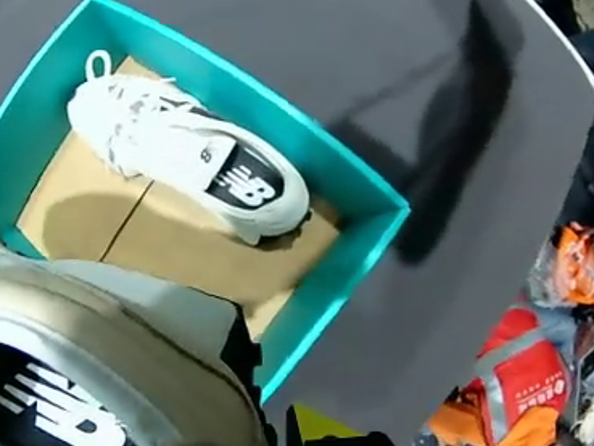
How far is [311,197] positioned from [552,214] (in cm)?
41.5

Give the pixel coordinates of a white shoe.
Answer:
(15, 396)

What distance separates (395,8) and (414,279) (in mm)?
396

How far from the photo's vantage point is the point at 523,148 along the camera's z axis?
1.466ft

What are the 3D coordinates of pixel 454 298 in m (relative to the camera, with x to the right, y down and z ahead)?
(0.218, 0.096, 0.426)

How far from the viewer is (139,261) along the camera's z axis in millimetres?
368

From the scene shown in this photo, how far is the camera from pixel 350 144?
1.347 ft

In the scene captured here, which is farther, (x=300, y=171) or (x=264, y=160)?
(x=300, y=171)

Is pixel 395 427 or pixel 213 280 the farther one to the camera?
pixel 395 427

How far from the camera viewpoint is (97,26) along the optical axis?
0.278m

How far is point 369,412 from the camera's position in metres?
0.409

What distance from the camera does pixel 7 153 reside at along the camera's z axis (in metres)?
0.267

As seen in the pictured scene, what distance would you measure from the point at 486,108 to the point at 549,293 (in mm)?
1345

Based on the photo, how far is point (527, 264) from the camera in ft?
1.458

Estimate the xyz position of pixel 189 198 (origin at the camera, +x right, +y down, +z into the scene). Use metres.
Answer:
(-0.122, -0.030, 0.377)

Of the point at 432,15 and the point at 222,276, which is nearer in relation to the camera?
the point at 222,276

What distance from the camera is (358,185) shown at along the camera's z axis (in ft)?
0.958

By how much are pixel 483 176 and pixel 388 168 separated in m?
0.153
